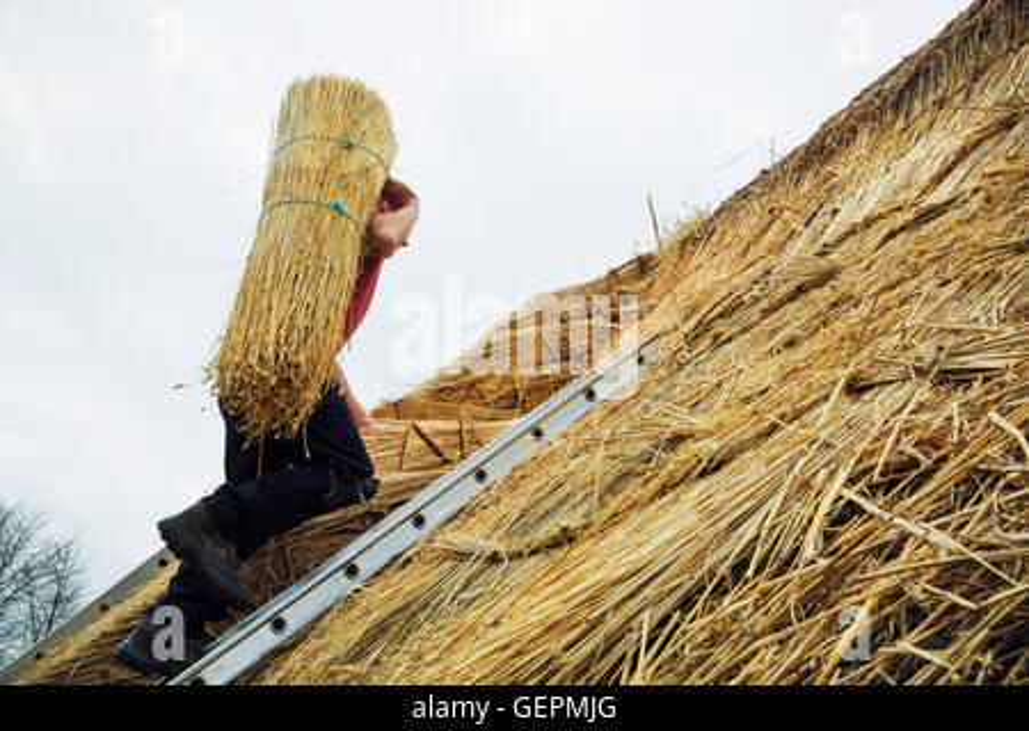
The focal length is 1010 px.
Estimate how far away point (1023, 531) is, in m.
1.523
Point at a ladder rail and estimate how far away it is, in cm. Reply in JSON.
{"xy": [410, 524], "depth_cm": 248.6}
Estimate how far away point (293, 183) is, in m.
2.788
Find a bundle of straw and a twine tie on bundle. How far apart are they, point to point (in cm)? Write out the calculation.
Bundle of straw: pixel (305, 254), depth ~ 268.4 cm
Twine tie on bundle: pixel (339, 140), depth ~ 289.8 cm
Offset in the image plane ~ 35.5 cm
Depth offset = 289.8 - 268.4 = 21.4 cm
Distance = sqrt(offset in the image plane**2 + depth offset**2) = sqrt(35.5**2 + 21.4**2) = 41.5 cm
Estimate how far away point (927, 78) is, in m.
3.407
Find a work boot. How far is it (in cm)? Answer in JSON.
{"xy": [206, 556], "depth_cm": 263.8}
